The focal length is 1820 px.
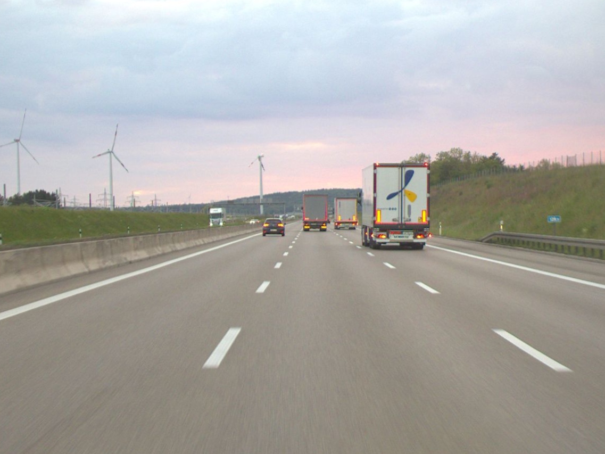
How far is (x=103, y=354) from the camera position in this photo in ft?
65.0

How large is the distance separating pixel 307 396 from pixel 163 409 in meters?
1.54

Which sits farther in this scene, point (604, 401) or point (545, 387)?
point (545, 387)

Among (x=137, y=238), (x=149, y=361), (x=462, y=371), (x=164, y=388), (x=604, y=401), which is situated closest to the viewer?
(x=604, y=401)

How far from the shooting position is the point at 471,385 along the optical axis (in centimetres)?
1648

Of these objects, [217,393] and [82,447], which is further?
[217,393]

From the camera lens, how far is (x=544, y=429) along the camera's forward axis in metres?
13.0

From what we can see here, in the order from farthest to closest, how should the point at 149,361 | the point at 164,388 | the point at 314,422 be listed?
the point at 149,361 > the point at 164,388 > the point at 314,422

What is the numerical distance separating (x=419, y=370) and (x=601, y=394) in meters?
2.77

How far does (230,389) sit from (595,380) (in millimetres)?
3548

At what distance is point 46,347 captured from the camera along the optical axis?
2074 centimetres

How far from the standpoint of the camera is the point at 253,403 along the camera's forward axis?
14747 mm

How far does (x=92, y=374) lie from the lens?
1739cm

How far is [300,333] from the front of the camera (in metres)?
23.4

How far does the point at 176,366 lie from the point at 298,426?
5.15 m

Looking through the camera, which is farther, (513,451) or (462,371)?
(462,371)

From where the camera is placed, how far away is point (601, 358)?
1939 centimetres

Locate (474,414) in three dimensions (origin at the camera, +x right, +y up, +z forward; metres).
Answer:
(1.32, -1.43, 14.00)

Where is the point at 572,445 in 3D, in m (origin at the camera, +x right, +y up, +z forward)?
(1.80, -1.44, 12.09)

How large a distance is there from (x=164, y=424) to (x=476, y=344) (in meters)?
9.01

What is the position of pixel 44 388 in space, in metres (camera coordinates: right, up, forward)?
(-2.27, -1.42, 16.09)

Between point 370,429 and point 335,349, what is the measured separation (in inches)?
302

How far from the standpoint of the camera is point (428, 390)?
15926mm
